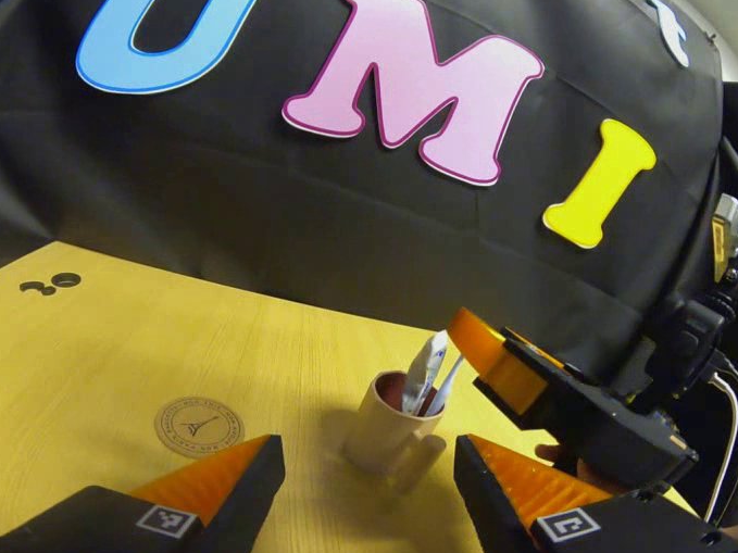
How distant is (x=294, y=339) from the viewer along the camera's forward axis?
51.9 centimetres

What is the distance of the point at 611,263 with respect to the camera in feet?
2.084

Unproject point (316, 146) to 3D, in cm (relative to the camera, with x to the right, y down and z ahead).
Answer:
(-7.9, -22.4, 48.8)

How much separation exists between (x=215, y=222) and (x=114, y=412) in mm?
373

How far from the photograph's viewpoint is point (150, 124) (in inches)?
16.66

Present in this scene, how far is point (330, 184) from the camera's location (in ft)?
1.712

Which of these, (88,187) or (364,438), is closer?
(364,438)

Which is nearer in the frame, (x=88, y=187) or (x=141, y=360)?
(x=141, y=360)

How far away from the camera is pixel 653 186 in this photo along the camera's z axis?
1.817 feet

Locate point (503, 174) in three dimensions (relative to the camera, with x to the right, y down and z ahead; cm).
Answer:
(22.7, -19.9, 53.7)

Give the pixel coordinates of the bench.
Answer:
[38,400]

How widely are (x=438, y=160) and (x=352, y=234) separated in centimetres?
19.5

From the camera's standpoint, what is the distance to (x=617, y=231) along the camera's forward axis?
1.967 ft

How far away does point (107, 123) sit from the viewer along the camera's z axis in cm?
40.1

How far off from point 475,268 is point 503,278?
6.9cm

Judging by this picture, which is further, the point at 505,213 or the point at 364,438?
the point at 505,213

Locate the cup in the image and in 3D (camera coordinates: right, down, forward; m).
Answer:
(388,424), at (0.017, 0.145, 0.276)

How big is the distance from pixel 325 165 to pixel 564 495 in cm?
52.4

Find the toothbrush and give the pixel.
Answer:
(443, 389)

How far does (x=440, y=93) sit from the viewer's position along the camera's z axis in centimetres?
46.0

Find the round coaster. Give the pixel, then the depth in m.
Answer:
(199, 426), 0.292 m
